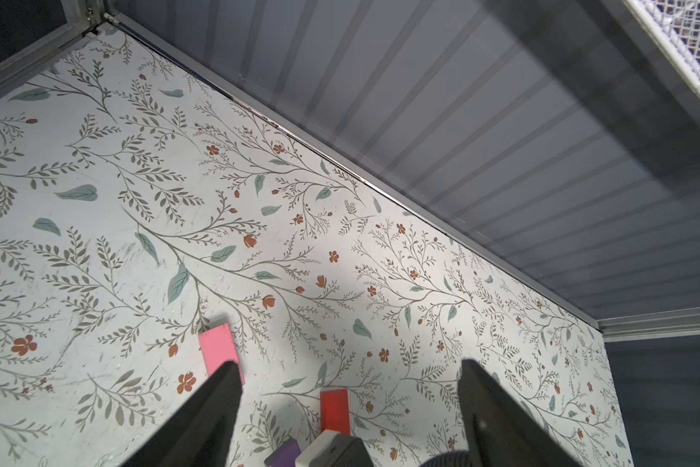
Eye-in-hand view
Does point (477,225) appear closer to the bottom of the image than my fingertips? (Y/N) N
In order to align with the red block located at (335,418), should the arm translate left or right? Left
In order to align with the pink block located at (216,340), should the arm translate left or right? Left
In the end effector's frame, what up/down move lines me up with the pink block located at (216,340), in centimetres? Down by 14.8 centimetres
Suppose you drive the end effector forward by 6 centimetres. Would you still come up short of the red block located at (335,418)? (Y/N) Y
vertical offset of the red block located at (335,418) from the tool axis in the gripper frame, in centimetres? Down by 23.9 centimetres
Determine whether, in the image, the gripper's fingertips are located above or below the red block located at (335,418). Above
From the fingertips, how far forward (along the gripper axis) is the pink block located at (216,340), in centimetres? 13.8 centimetres
